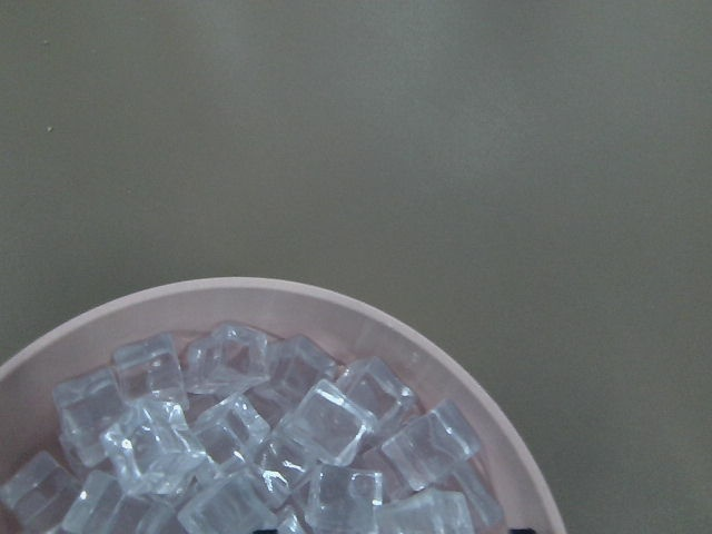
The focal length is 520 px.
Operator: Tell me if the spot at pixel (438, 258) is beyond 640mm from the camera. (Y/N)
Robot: N.
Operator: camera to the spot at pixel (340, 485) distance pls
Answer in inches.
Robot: Roughly 7.1in.
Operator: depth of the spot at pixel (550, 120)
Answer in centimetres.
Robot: Estimated at 29.7cm.
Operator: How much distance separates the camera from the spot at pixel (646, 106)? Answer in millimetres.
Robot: Roughly 301mm.
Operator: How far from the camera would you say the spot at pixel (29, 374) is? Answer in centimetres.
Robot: Looks like 16.0cm.
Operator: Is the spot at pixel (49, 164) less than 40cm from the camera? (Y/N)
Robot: Y.
